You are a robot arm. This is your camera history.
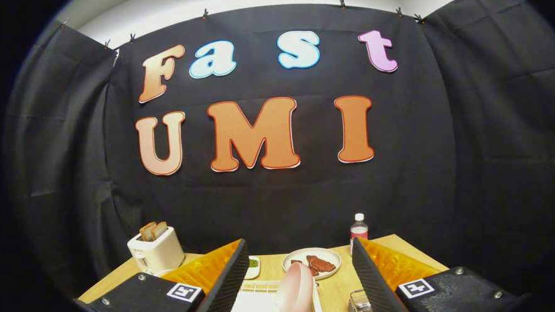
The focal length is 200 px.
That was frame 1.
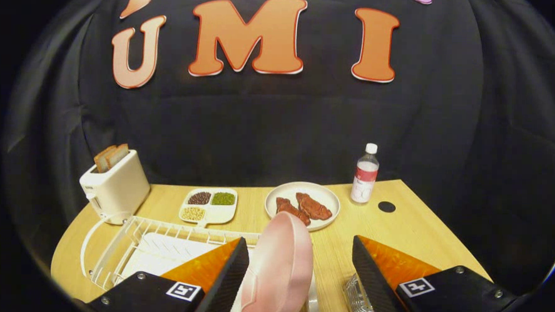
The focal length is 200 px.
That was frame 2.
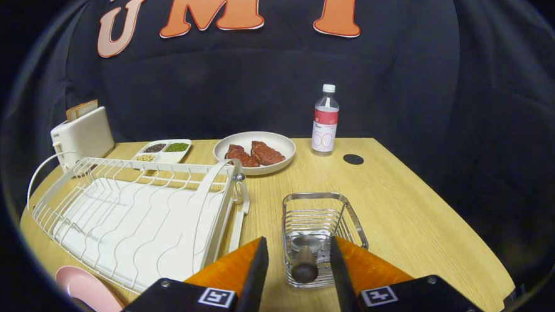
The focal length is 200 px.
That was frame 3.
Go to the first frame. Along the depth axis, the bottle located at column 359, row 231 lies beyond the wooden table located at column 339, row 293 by 16.7cm.
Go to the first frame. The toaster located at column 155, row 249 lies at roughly 46.5cm from the camera.
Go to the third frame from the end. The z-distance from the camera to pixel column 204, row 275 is 8.6cm.
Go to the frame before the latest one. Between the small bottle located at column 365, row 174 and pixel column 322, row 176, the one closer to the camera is the small bottle located at column 365, row 174.
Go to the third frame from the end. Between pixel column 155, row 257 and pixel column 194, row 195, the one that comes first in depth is pixel column 155, row 257.
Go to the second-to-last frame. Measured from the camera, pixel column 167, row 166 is 68.3cm away.
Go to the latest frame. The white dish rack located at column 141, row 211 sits 27.4cm from the camera.
